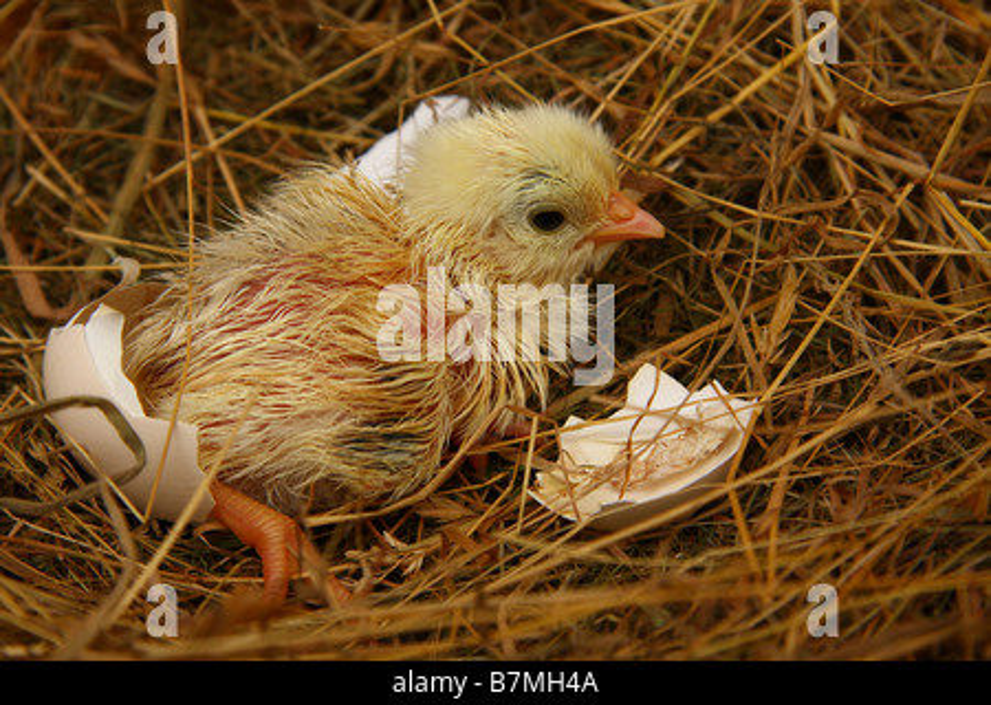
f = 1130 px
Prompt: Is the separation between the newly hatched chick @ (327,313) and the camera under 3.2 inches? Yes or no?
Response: No

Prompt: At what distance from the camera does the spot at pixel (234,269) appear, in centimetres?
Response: Approx. 16.8 centimetres

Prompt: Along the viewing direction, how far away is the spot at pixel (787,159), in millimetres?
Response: Approx. 188 millimetres

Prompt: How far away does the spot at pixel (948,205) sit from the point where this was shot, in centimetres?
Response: Approx. 17.9 centimetres

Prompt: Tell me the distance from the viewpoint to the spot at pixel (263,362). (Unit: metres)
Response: Approx. 0.159 metres

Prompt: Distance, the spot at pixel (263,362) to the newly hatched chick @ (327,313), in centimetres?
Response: Approx. 1.1 centimetres

